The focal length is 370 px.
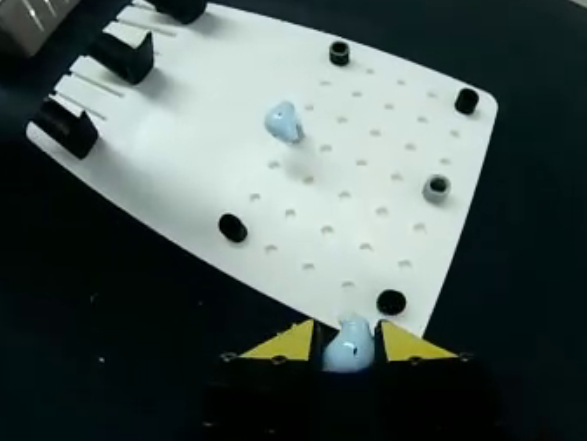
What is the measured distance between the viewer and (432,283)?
0.530 feet

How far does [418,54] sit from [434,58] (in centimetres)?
1.1

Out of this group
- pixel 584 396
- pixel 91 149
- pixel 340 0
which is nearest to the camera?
pixel 584 396

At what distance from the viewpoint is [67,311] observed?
186mm

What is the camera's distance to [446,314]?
0.162 m

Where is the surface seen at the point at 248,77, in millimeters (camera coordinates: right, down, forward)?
(-30, -86, 211)

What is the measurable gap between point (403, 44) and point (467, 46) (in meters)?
0.048

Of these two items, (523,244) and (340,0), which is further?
(340,0)

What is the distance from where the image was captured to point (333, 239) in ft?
0.571

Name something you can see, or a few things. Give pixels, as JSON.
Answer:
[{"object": "small pale blue earbud", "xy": [345, 351]}]

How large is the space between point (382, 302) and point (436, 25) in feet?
0.653

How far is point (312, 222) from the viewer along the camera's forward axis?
0.178 m

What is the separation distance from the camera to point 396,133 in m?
0.188

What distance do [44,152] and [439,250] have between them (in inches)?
10.58

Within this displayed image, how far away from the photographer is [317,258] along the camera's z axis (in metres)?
0.172

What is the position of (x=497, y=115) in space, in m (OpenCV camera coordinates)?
(0.124, -0.063, 0.193)

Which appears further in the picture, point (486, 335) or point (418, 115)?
point (418, 115)

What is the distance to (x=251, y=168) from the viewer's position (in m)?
0.191
